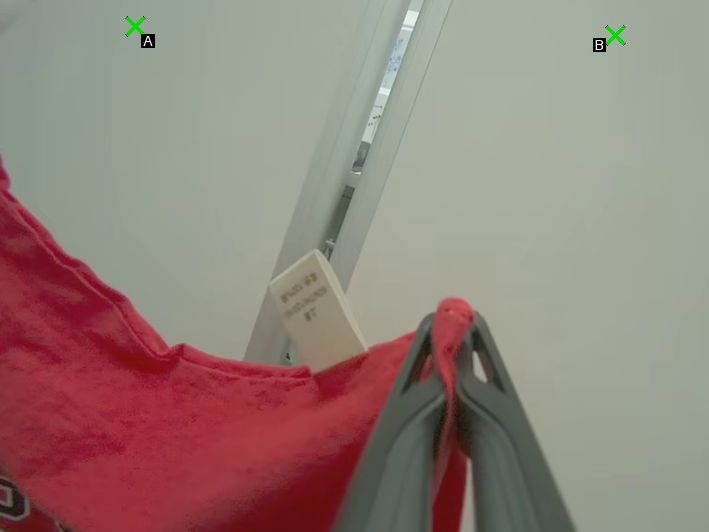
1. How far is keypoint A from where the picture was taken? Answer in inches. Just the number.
23.8
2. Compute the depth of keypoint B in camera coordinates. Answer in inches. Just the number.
15.6
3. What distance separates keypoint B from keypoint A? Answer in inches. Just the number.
21.5
